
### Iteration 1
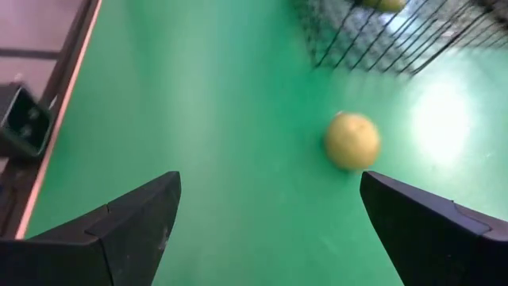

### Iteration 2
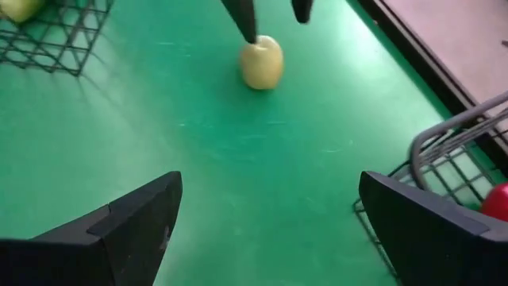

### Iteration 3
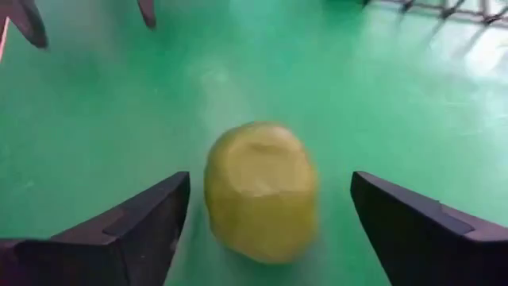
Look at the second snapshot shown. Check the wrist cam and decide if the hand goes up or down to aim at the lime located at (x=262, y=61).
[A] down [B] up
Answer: [B] up
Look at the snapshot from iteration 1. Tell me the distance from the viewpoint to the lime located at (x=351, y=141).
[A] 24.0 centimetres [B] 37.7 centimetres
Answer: [A] 24.0 centimetres
